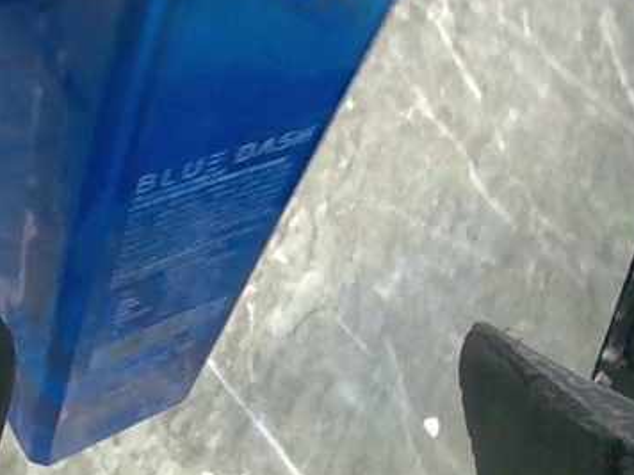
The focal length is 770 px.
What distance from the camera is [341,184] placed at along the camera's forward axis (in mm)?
486

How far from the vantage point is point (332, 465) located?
0.399 meters

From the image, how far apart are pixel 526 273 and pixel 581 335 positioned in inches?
1.94

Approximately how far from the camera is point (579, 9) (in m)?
0.626

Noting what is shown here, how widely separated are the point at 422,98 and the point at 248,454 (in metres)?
0.275

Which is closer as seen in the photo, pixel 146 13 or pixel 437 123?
pixel 146 13

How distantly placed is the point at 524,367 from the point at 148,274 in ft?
0.275

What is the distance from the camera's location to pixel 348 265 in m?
0.459

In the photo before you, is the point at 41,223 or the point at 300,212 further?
the point at 300,212

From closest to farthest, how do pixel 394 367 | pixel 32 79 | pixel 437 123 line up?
pixel 32 79 → pixel 394 367 → pixel 437 123

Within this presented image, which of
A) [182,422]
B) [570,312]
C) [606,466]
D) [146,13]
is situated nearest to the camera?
[606,466]

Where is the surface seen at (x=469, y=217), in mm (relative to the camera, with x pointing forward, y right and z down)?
(497, 96, -12)

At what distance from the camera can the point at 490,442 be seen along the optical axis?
0.427ft

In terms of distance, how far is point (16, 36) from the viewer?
132 mm

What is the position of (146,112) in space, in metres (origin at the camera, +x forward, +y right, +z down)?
(0.123, -0.028, -0.020)

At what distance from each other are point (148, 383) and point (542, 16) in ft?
1.628

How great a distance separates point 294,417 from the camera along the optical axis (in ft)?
1.333

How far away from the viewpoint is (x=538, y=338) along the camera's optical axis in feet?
1.535

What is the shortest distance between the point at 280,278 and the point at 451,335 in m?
0.105

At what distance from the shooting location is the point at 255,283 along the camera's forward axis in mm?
437

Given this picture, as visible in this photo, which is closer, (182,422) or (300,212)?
(182,422)

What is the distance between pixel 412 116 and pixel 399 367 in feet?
0.594

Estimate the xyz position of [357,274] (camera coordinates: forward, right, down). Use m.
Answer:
(0.457, 0.023, 0.022)
